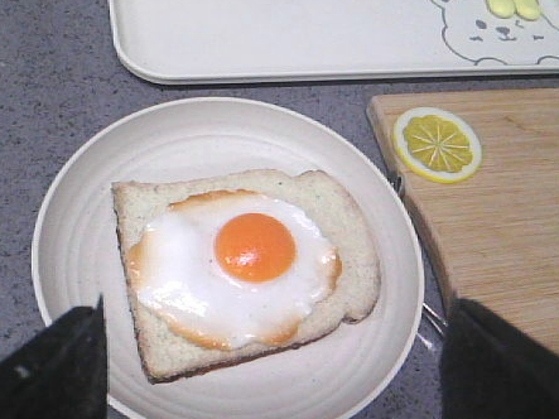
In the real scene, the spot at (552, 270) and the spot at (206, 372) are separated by 20.6 centimetres, point to point.
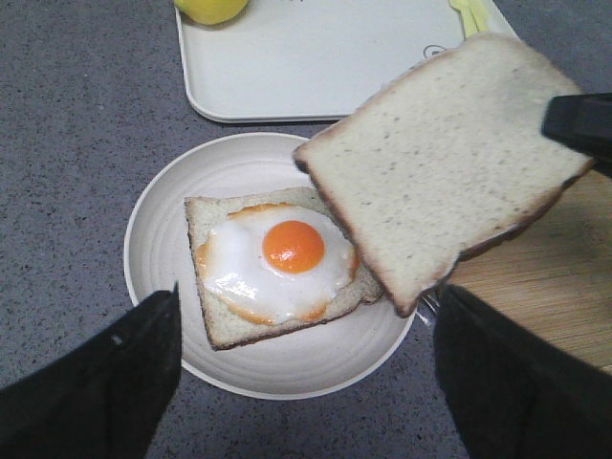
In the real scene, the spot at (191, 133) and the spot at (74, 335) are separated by 17.8 centimetres, point to point.
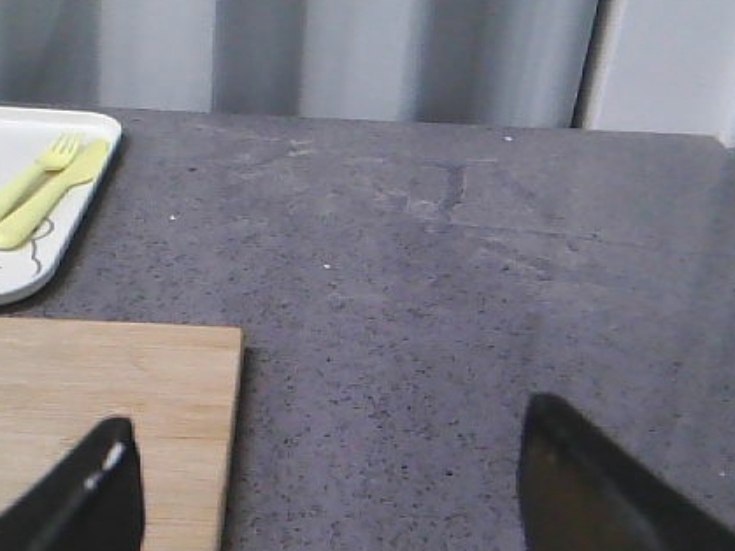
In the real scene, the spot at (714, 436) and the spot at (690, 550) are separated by 39.7 centimetres, point to point.
